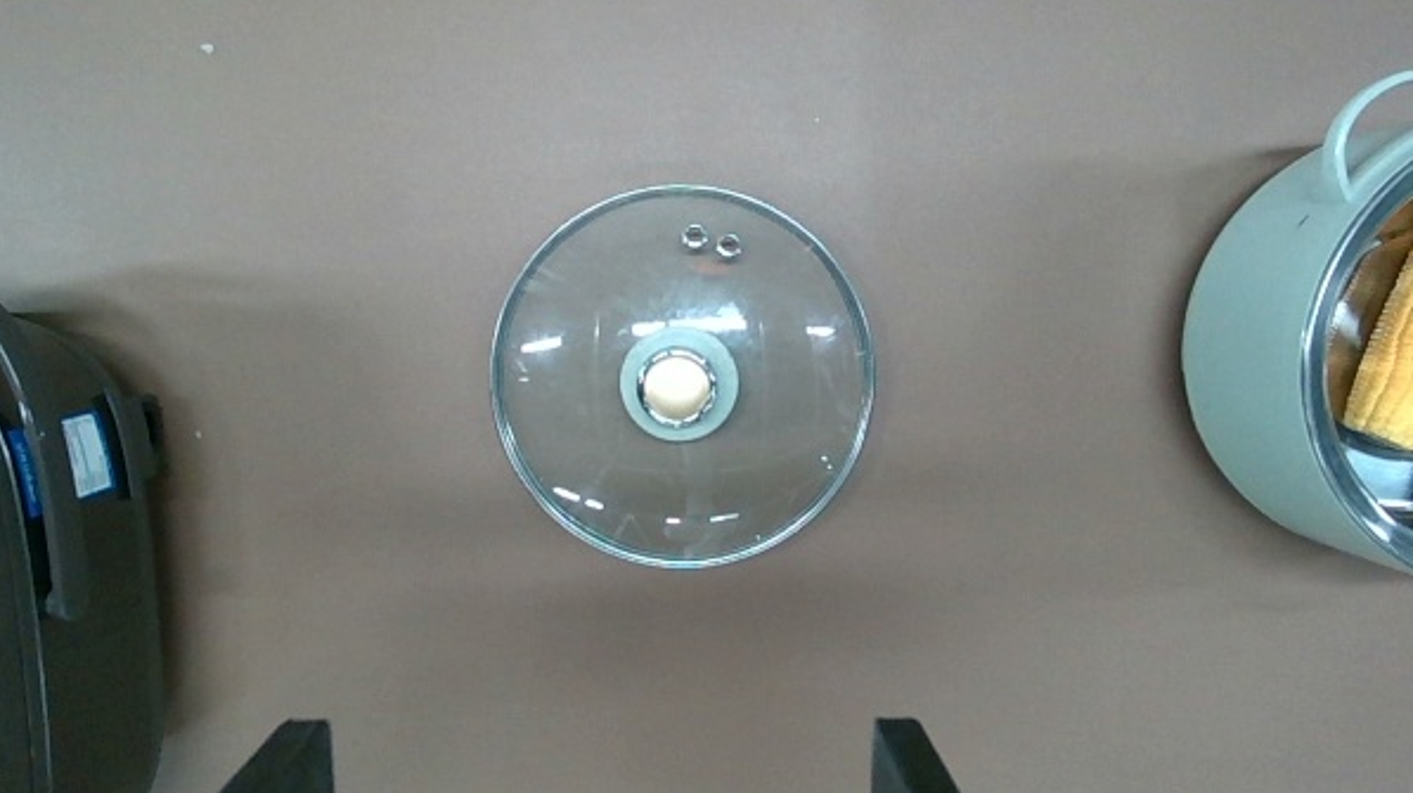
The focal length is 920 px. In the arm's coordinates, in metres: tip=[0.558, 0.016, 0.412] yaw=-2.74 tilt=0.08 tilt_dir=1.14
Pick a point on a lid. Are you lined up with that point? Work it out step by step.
Lid: pixel (682, 377)
Spot straight below the gripper: (682, 413)
Gap right in the image ≈ 0.001 m
Gap up in the image ≈ 0.020 m
Image right, in the arm's axes = (cos(yaw), sin(yaw)) = (cos(-2.74), sin(-2.74)) = (-0.920, -0.391)
Image up, in the arm's axes = (-sin(yaw), cos(yaw)) = (0.391, -0.920)
Move = gap right · image right + gap up · image up = 0.001 · (-0.920, -0.391) + 0.020 · (0.391, -0.920) = (0.007, -0.019) m
Target = tip + move = (0.558, 0.016) + (0.007, -0.019) = (0.565, -0.003) m
Length of the move = √(0.007² + (-0.019)²) = 0.02025 m
Lined up (within 0.02 m)? 0.02025 ≥ 0.02, so no
